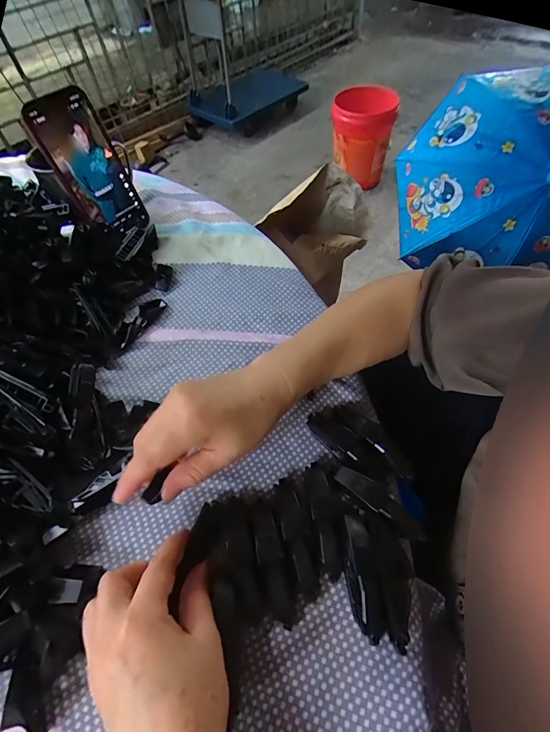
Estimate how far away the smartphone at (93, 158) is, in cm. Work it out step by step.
Opposite edges: (45, 94), (126, 231)
True size parallel to the image plane ≈ 19.1 cm
Apparent size = sqrt((126 - 45)^2 + (231 - 94)^2) = 159 px
Focal length ≈ 360 px
Distance = focal length * true size / apparent size = 360 * 19.1 / 159 = 43.2 cm
